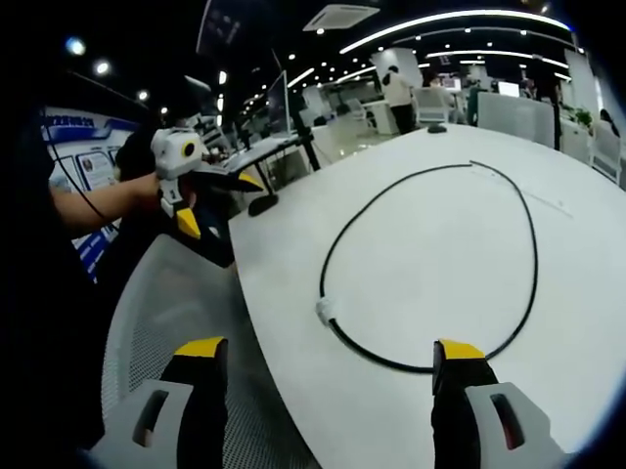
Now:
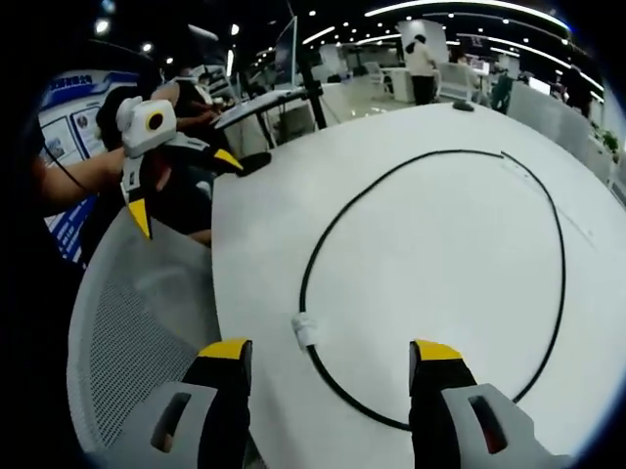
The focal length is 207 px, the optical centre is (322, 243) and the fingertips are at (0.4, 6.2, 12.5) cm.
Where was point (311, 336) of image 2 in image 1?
[331, 312]
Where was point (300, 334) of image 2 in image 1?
[323, 312]
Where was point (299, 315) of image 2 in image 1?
[320, 299]
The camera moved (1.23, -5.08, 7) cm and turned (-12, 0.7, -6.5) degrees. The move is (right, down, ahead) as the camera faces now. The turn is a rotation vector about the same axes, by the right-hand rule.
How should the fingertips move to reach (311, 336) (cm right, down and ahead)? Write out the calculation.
In image 1: (331, 312)
Lens distortion: small
Corrected for the turn = (331, 312) rotated by (12, -0.7, 6.5) degrees = (323, 267)
Disparity in y = 267 - 336 = -69 px
Pixels from centre = 267 - 243 = 24 px
Depth = (focal length * move down - pixels from centre * move ahead) / disparity = (207 * (-5.08) - 24 * 7) / (-69) = (-1051.56 - 168) / (-69) = -1219.56 / (-69) = 17.7 cm
Right of the camera: about -1.0 cm
Down from the camera: about 8.6 cm
From the fingertips = (right, down, depth) - fingertips = (-1.0, 8.6, 17.7) - (0.4, 6.2, 12.5) = (-1.4, 2.4, 5.2) cm
Would closing now pinch that exact spot? no
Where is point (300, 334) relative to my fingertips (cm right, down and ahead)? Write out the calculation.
In image 1: (323, 312)
Lens distortion: small
Corrected for the turn = (323, 312) rotated by (12, -0.7, 6.5) degrees = (315, 266)
Disparity in y = 266 - 334 = -68 px
Pixels from centre = 266 - 243 = 23 px
Depth = (focal length * move down - pixels from centre * move ahead) / disparity = (207 * (-5.08) - 23 * 7) / (-68) = (-1051.56 - 161) / (-68) = -1212.56 / (-68) = 17.8 cm
Right of the camera: about -2.0 cm
Down from the camera: about 8.5 cm
From the fingertips = (right, down, depth) - fingertips = (-2.0, 8.5, 17.8) - (0.4, 6.2, 12.5) = (-2.4, 2.3, 5.3) cm
Would closing now pinch that exact spot? no
